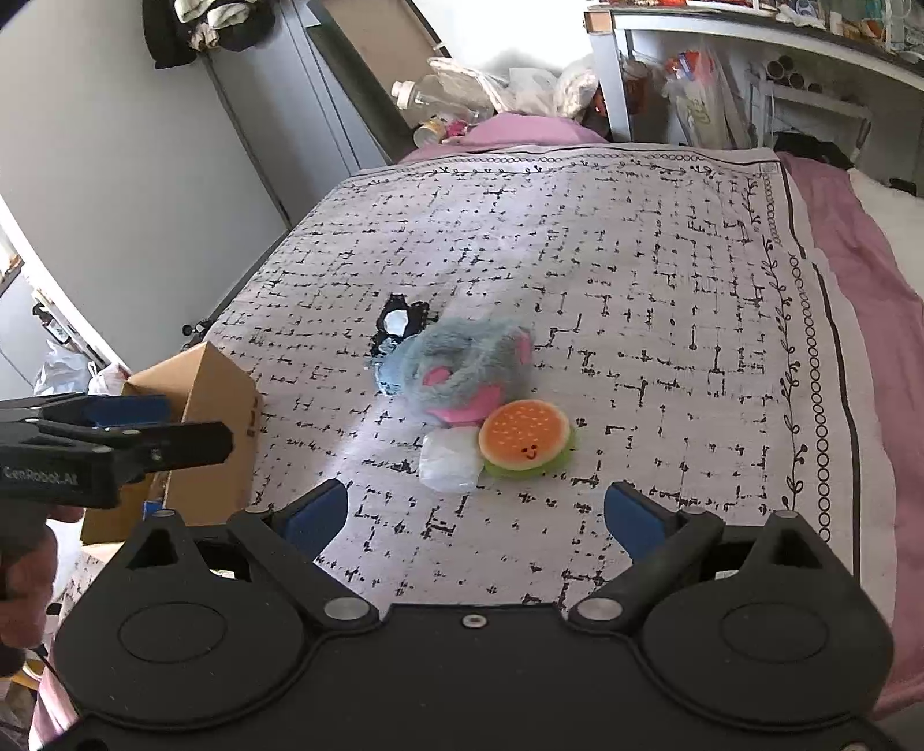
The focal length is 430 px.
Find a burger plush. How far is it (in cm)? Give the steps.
Position in the image: (525, 441)
Endpoints: (479, 450), (568, 421)
Size in pixels = sqrt((568 - 479)^2 + (450 - 421)^2) = 94 px
Actual size: about 6.2 cm
Depth = focal length * actual size / size in pixels = 430 * 6.2 / 94 = 28.4 cm
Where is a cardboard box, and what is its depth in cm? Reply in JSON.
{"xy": [216, 404], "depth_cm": 34.3}
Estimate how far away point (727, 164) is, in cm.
47.7
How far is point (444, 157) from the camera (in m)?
0.675
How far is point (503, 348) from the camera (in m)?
0.291
